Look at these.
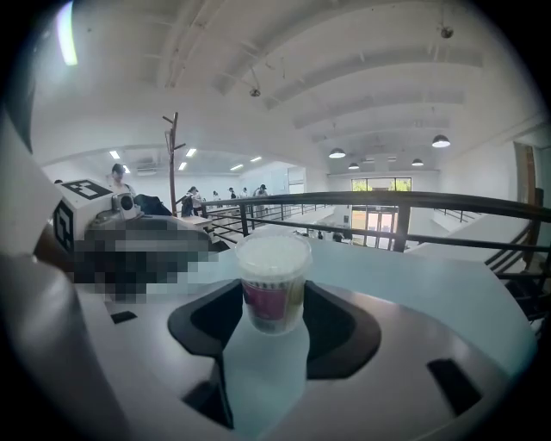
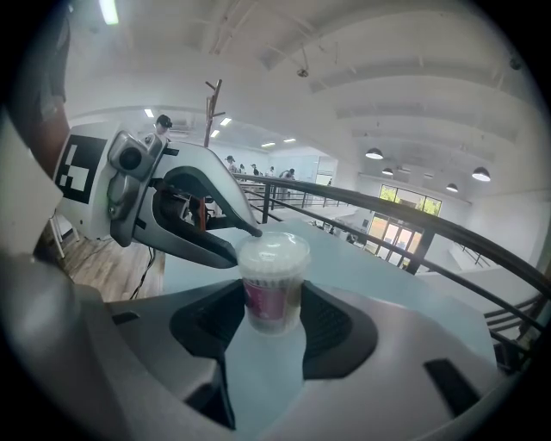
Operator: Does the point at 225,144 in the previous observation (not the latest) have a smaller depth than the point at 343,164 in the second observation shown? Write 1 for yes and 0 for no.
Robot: 1
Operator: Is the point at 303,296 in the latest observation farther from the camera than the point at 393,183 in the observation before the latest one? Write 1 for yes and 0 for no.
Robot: 0
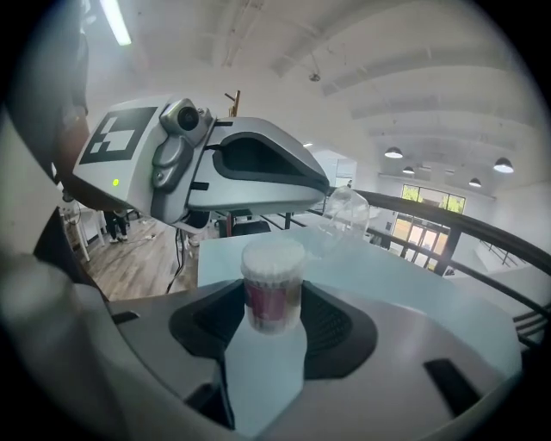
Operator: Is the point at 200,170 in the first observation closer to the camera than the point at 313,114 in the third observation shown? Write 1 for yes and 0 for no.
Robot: 0
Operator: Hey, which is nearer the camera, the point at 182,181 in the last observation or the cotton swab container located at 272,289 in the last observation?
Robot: the cotton swab container located at 272,289 in the last observation
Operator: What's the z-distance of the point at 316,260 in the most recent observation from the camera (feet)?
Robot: about 1.6 ft
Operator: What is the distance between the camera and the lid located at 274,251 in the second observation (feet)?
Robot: about 0.3 ft
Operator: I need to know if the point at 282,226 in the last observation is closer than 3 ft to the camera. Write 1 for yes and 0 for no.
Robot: 0
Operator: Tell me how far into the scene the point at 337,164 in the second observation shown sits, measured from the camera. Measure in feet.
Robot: about 15.8 ft
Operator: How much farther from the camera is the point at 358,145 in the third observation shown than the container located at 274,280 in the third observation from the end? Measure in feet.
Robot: 12.8 ft
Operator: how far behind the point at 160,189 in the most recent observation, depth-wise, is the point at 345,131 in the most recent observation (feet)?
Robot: about 11.4 ft
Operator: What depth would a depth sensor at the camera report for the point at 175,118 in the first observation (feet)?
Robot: about 2.3 ft
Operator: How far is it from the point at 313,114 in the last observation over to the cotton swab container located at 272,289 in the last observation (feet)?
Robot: about 14.3 ft
